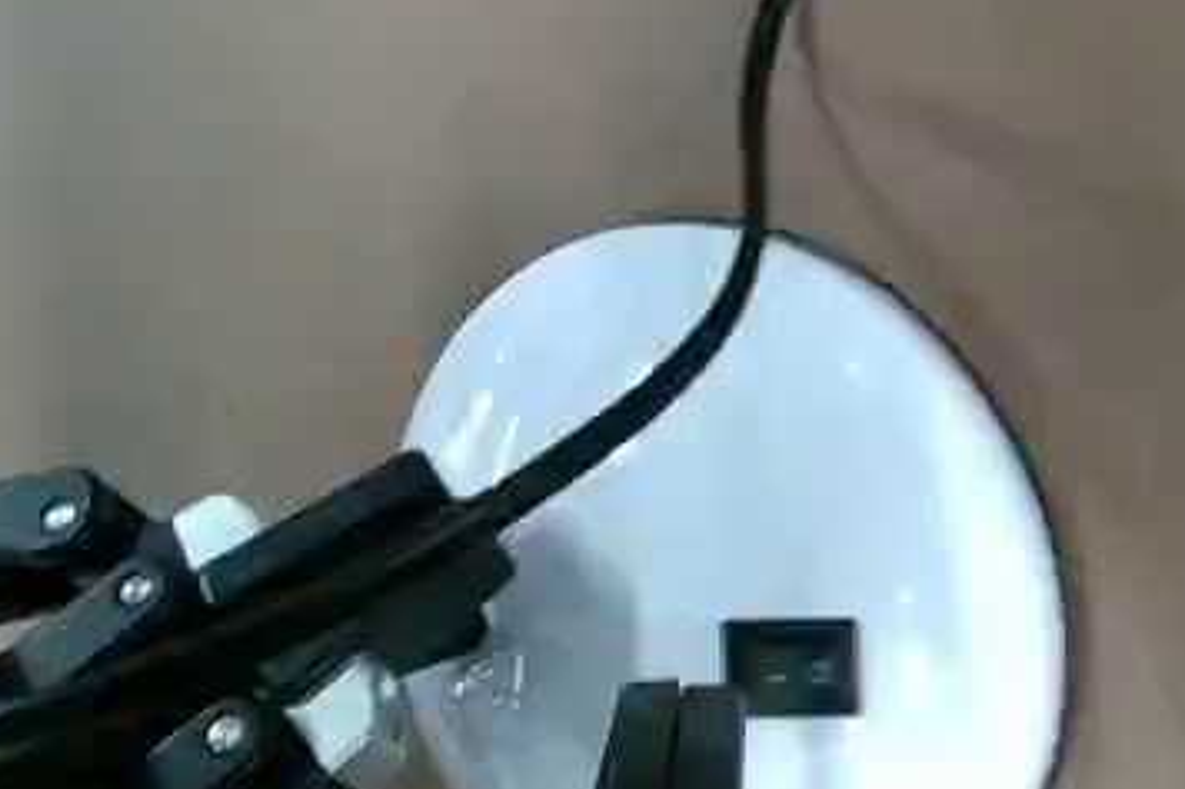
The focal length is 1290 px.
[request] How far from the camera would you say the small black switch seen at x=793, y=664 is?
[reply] 0.211 m
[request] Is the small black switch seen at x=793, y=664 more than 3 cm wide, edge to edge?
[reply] no
